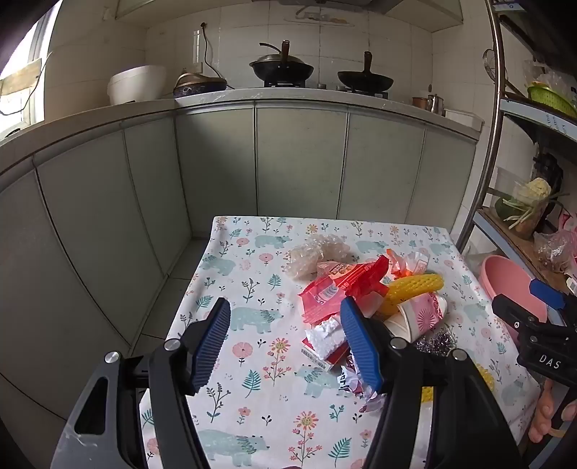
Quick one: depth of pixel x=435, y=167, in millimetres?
It's 896 millimetres away.
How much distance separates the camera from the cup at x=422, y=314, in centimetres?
About 22.4 centimetres from the camera.
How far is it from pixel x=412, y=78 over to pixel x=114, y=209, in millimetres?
Just about 1831 millimetres.
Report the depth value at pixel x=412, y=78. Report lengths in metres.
1.034 metres or so.
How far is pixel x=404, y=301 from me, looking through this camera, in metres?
0.247 metres.
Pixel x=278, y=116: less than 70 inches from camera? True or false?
True.
